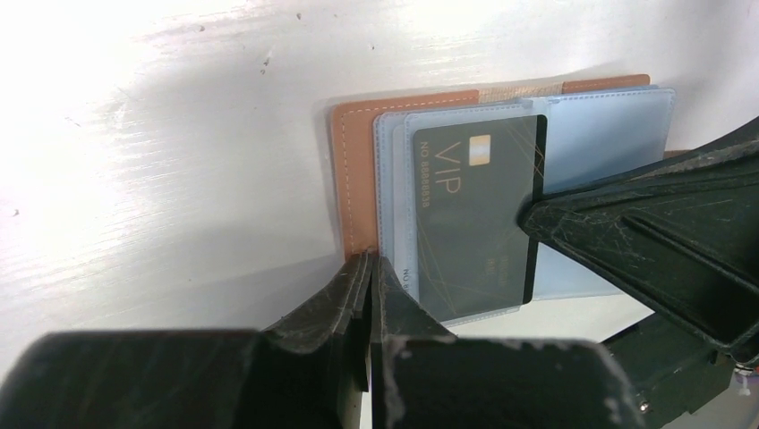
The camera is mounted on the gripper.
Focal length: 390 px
forward end effector travel left to the dark VIP card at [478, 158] (centimeters): 3.1
left or right from the jaws to the dark VIP card: right
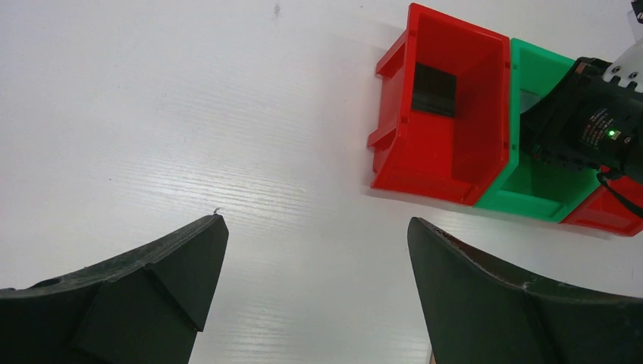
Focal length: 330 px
forward end effector travel left to the green bin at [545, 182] (centimeters): 17.7
left or right from the jaws to the green bin: right
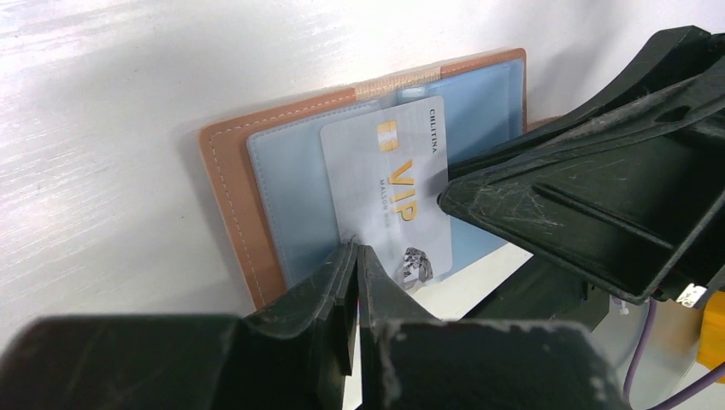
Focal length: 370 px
forward end effector travel left to the card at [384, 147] (centimeters): 2.9
left or right from the jaws to the card: right
